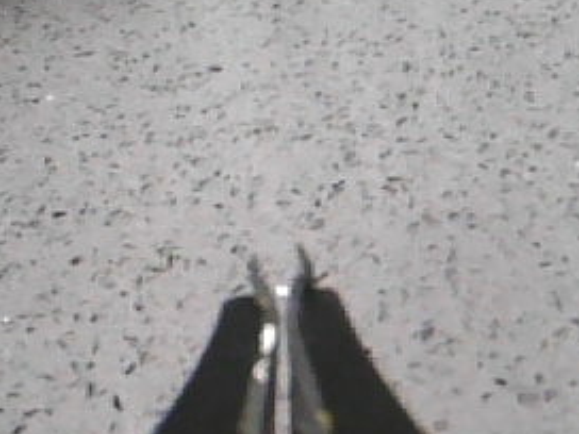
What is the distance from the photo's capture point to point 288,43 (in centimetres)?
23.2

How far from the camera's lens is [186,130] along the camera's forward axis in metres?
0.215

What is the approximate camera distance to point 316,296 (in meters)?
0.113

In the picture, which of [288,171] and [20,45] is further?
[20,45]

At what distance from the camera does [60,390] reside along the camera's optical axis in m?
0.173

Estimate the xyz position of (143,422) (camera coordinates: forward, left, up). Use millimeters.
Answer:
(166, 22, -31)

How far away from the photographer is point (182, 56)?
23.4cm

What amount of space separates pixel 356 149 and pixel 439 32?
0.041m

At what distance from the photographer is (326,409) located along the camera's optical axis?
89 millimetres

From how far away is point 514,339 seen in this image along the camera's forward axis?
0.165 meters

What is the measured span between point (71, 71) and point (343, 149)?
0.248 feet

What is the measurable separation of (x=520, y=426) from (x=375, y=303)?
3.1 centimetres

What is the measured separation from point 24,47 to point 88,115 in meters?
0.037

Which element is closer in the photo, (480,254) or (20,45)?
(480,254)

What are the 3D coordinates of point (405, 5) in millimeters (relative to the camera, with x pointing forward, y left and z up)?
(235, -27, 48)

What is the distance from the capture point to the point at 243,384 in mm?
94

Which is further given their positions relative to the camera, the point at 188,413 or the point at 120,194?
the point at 120,194

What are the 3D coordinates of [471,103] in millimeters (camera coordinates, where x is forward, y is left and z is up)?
(206, -36, 23)

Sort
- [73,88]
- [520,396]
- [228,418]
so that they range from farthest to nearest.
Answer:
[73,88]
[520,396]
[228,418]

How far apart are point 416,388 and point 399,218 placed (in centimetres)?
3.5

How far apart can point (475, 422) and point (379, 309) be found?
2.5 centimetres

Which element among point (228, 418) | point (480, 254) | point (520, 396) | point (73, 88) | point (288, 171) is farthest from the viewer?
point (73, 88)

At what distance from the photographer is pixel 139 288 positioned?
0.186m
